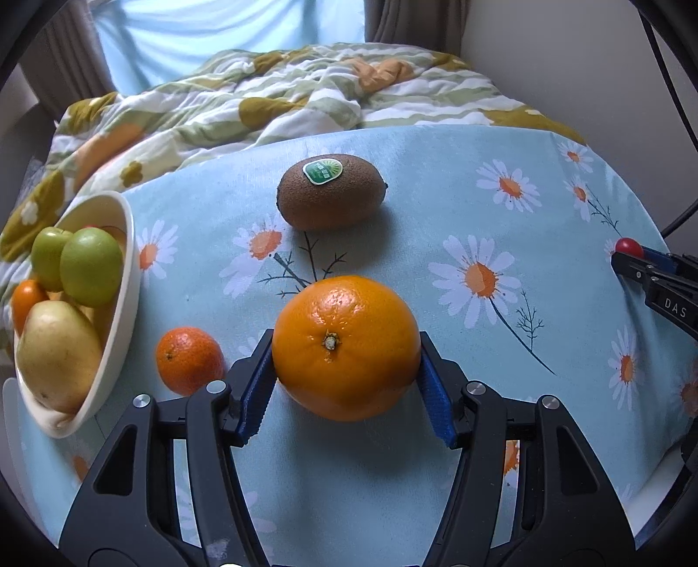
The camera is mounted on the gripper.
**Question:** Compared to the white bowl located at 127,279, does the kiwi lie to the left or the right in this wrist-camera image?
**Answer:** Right

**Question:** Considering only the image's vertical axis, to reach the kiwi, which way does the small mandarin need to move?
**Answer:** Up

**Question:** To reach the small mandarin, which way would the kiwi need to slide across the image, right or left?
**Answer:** Left

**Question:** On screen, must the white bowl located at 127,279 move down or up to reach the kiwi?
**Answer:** Up

